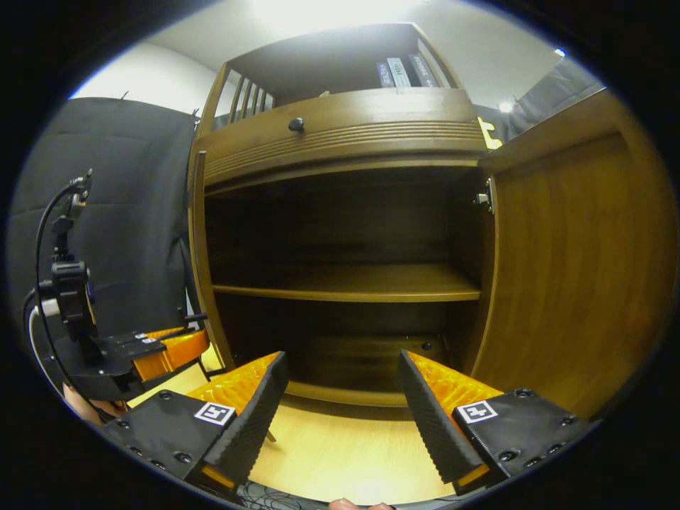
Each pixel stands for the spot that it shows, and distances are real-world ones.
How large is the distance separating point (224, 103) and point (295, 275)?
1.281m

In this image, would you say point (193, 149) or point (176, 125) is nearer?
point (193, 149)

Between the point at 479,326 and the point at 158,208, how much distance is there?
1173 mm

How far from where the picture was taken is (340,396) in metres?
0.415

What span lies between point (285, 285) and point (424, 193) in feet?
1.596

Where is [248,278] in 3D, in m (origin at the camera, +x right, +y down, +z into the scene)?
(-0.210, 0.059, 0.492)

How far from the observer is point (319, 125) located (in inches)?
11.90

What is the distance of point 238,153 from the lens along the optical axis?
340 millimetres

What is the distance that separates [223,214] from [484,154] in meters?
0.573

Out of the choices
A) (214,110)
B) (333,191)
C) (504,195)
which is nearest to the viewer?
(504,195)

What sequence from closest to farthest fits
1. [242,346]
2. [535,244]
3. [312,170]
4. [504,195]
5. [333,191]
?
[535,244], [504,195], [312,170], [242,346], [333,191]

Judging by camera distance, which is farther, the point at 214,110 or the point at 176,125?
the point at 176,125

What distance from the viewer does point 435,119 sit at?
25.9cm

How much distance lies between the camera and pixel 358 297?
0.350m

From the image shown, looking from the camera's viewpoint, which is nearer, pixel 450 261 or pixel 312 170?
pixel 312 170

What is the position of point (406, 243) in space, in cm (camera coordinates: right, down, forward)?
(19.6, -4.0, 65.1)

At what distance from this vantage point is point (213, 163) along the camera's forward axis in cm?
35.4

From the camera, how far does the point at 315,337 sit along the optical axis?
0.723 metres

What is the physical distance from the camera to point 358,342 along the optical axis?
672 millimetres

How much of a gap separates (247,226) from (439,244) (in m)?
0.569

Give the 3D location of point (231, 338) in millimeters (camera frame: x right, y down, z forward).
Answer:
(-280, 243, 501)

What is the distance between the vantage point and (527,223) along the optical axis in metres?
0.173

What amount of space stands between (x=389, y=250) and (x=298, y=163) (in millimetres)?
433
